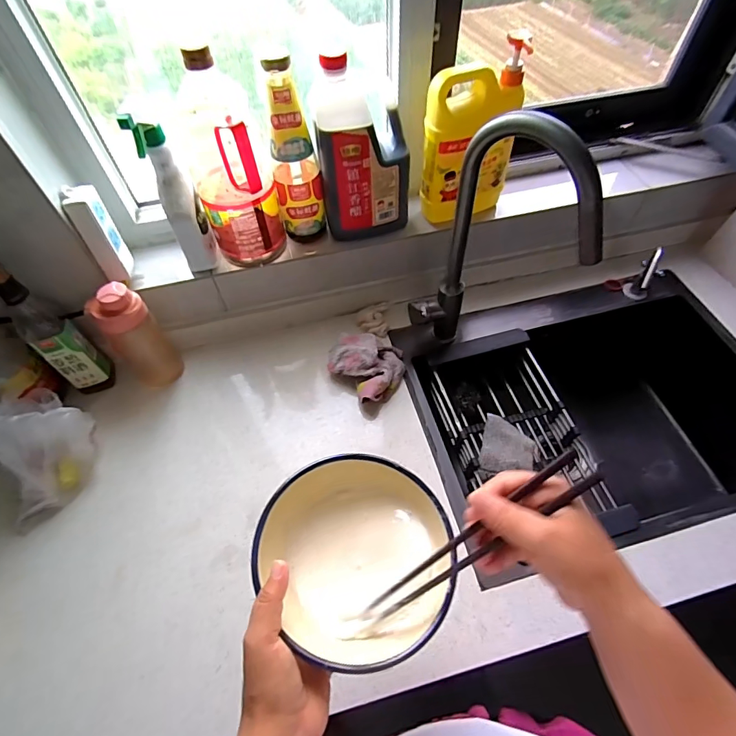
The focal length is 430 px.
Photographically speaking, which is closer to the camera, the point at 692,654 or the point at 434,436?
the point at 692,654

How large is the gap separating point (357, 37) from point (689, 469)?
1058 mm

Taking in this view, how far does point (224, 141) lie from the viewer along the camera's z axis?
590mm

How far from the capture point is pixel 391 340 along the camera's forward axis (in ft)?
2.819

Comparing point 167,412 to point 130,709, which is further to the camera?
point 167,412

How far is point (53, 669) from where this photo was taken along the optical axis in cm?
59.2

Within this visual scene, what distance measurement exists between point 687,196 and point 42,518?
1.375 m

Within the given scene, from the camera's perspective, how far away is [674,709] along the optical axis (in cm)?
27.2

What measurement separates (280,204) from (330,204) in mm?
84

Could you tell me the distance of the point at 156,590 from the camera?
633 millimetres

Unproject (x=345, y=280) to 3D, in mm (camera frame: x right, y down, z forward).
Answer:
(-47, -178, 874)

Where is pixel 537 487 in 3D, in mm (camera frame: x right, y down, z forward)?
(132, 93, 335)

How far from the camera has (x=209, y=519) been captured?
0.698 m

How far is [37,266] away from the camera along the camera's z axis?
0.761 metres

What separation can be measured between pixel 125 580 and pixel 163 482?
5.79 inches

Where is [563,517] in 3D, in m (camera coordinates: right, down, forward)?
(0.139, 0.106, 0.306)

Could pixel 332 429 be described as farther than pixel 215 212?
Yes

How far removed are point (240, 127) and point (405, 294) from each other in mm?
440

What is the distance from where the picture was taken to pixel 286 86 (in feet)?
1.904

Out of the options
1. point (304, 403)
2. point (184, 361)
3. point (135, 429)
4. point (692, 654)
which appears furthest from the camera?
point (304, 403)

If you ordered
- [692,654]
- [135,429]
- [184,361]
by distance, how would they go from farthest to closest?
1. [184,361]
2. [135,429]
3. [692,654]

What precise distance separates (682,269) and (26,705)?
148.0cm

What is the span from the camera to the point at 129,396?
2.748 feet
